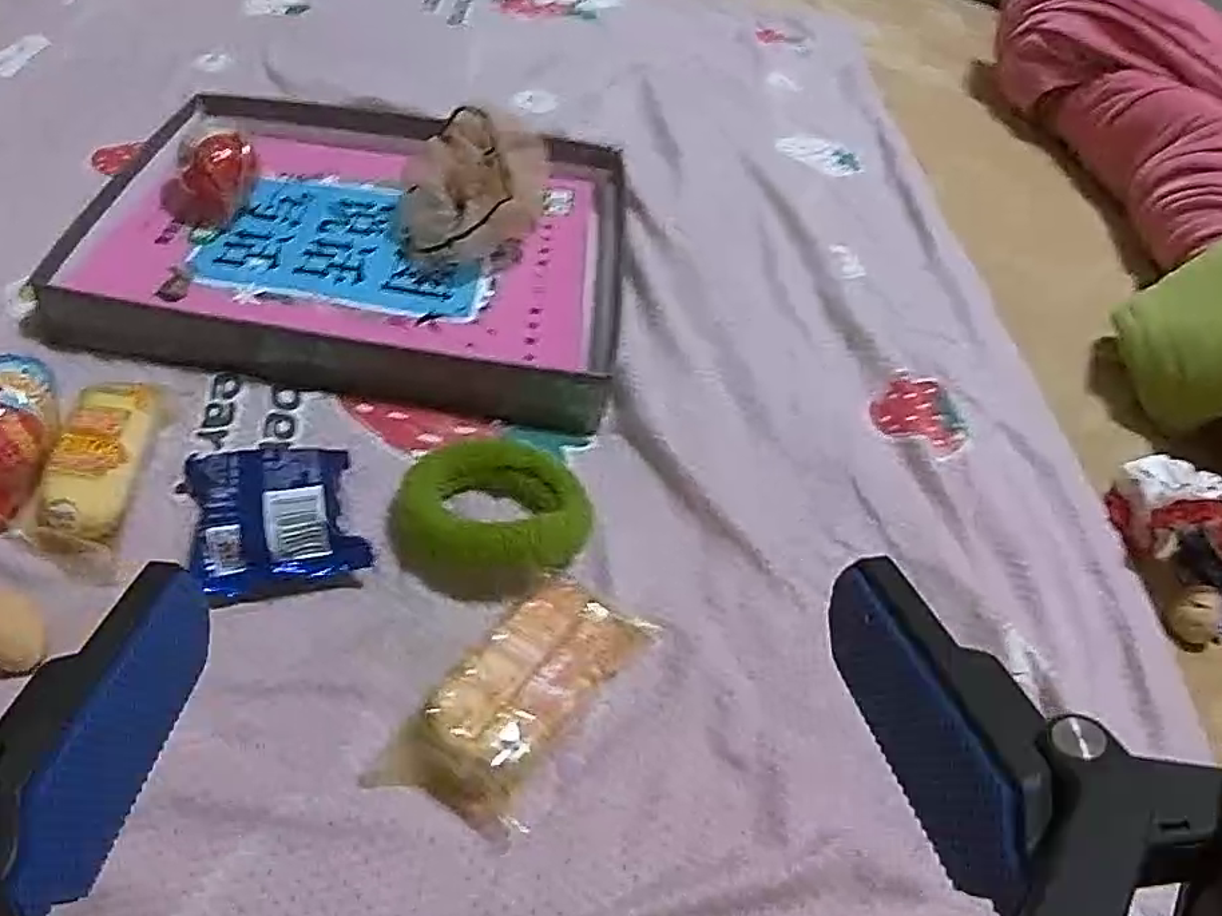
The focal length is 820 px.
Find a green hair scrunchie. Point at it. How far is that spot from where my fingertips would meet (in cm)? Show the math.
Where the fingertips would meet: at (531, 565), depth ≈ 12.9 cm
Green hair scrunchie: at (476, 559), depth ≈ 28.9 cm
Forward = object depth - fingertip depth = 28.9 - 12.9 = 16.0 cm
Right of the fingertips ≈ -1.8 cm
Down from the fingertips ≈ 4.3 cm
Total distance = √(forward² + right² + down²) = √(16.0² + (-1.8)² + 4.3²) = 16.7 cm
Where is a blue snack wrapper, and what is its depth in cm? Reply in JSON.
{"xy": [268, 535], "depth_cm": 28.3}
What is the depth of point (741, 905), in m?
0.210
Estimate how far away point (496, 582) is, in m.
0.303
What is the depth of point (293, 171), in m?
0.525
